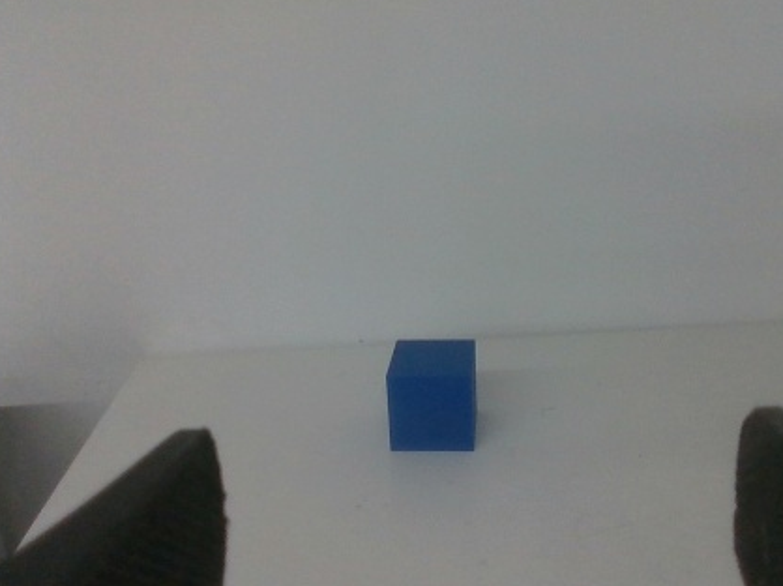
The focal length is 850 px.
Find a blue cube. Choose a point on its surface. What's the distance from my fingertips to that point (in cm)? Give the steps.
Where the fingertips would meet: pixel (486, 485), depth ≈ 11.9 cm
Blue cube: pixel (431, 367), depth ≈ 50.8 cm
Ahead = object depth − fingertip depth = 50.8 − 11.9 = 38.9 cm
Right of the fingertips ≈ -2.0 cm
Down from the fingertips ≈ 3.1 cm
Distance = √(ahead² + right² + down²) = √(38.9² + (-2.0)² + 3.1²) = 39.1 cm
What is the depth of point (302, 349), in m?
0.672
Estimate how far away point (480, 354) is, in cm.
64.8
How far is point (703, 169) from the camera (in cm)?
63.4
